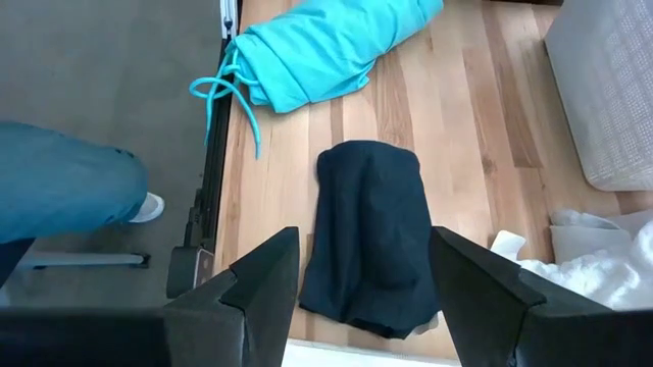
- the dark navy garment @ (368, 289) lateral offset from jaws: 2.5 cm to the right.
- left or right from the gripper to the teal garment @ (302, 56): Left.
- lateral correction for the drawstring @ (230, 67): 12.9 cm to the left.
- gripper advance to level with the drawstring @ (230, 67): 31.0 cm.
- the drawstring @ (230, 67) vertical offset from gripper line, gripper frame: 5.0 cm up.
- the teal garment @ (302, 56) vertical offset from gripper line, gripper frame: 6.2 cm up.
